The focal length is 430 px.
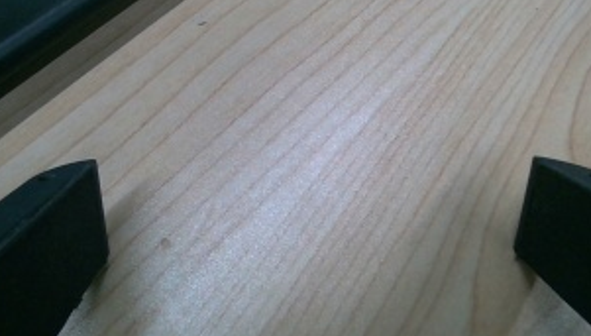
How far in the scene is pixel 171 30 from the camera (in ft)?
0.451

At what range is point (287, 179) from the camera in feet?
0.394

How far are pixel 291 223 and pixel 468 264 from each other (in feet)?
0.153

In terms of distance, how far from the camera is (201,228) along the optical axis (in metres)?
0.113

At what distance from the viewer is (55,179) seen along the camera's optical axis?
0.242 feet

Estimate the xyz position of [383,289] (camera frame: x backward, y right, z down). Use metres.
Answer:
(-0.110, 0.022, 0.030)

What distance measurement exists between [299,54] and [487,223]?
0.075 metres

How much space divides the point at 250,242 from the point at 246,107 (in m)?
0.041

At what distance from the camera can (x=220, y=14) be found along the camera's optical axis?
14.2 centimetres

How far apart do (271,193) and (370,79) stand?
4.9cm

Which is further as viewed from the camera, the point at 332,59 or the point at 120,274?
the point at 332,59

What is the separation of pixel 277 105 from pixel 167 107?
0.033m

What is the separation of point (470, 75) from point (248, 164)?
0.077m

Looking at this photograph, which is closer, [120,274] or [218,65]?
[120,274]

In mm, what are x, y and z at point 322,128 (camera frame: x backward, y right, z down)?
(-127, 8, -12)

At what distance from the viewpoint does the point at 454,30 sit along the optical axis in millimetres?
146

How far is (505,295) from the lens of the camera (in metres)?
0.107

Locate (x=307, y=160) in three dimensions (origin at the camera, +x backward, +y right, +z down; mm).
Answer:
(-123, 3, -2)

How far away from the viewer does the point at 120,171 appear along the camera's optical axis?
115 millimetres

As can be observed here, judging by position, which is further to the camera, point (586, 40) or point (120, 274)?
point (586, 40)

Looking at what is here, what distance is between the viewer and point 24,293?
0.061m
